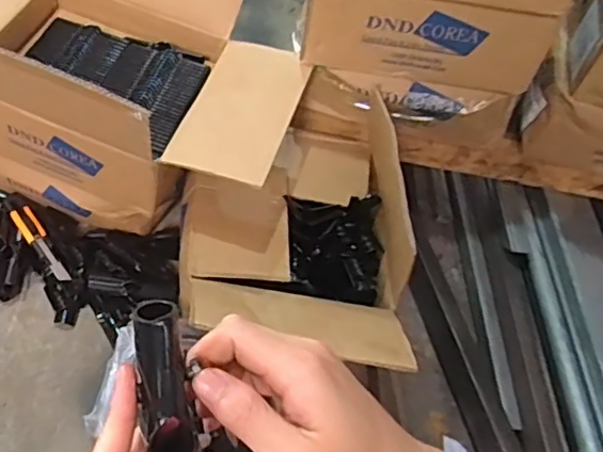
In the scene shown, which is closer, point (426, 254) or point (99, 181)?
point (99, 181)

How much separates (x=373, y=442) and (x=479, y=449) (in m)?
0.65

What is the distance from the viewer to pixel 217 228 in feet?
2.86

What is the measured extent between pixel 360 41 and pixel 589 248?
516 mm

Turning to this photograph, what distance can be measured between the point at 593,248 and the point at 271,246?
543 mm

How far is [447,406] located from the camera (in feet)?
3.08

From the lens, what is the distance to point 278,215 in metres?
0.90

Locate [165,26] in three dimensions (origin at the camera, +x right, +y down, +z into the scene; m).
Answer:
(-0.218, -0.319, 0.933)

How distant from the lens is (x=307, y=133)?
1.02m

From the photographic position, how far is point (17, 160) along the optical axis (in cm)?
84.4

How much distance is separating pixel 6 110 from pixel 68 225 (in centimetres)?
24.5

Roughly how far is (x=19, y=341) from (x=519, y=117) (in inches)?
32.67

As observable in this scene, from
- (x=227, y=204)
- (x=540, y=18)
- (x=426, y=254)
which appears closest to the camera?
(x=540, y=18)

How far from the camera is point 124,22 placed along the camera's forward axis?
93.5cm

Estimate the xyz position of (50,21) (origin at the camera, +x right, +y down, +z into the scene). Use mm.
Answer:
(-397, -325, 895)

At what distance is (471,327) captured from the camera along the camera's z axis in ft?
3.28

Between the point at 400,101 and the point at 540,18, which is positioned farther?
the point at 400,101

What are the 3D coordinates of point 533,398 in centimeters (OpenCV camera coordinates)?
(30.9, 23.8, 94.7)

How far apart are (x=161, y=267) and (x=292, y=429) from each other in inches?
26.51

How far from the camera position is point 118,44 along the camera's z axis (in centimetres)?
90.3

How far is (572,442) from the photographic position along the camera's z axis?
0.91 m

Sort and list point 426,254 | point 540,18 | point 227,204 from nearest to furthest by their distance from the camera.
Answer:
point 540,18 < point 227,204 < point 426,254

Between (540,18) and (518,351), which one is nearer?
(540,18)
